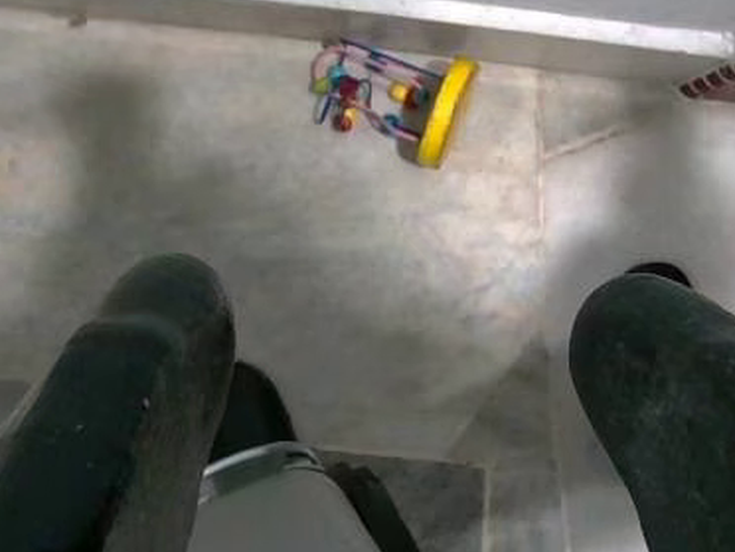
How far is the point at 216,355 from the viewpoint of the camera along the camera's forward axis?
94mm

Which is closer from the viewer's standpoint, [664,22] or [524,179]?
[664,22]

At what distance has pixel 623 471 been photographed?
3.93 inches

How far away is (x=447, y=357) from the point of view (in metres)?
0.658

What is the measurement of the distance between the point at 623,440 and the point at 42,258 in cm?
59.9

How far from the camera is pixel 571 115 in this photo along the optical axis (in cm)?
66.2

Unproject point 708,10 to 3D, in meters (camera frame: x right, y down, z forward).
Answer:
(0.228, -0.177, 0.536)

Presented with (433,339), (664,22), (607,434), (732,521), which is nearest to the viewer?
(732,521)

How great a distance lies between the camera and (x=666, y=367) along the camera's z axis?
3.22 inches

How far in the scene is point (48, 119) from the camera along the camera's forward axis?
0.619 meters

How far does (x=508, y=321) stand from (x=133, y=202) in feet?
1.031

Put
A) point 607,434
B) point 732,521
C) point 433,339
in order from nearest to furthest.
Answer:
1. point 732,521
2. point 607,434
3. point 433,339

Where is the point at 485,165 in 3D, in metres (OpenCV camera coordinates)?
(0.095, -0.090, 0.655)

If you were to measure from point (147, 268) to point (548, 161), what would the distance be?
1.962 ft

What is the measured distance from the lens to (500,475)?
0.663m

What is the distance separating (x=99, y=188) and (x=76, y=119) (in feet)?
0.188

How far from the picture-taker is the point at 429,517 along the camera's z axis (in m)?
0.657

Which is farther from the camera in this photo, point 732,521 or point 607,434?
point 607,434

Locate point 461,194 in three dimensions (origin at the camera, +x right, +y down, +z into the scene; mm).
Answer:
(76, -66, 654)

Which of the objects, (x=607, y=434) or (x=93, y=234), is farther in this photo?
(x=93, y=234)

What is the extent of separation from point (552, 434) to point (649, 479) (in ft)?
1.956

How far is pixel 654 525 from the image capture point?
9.2 cm
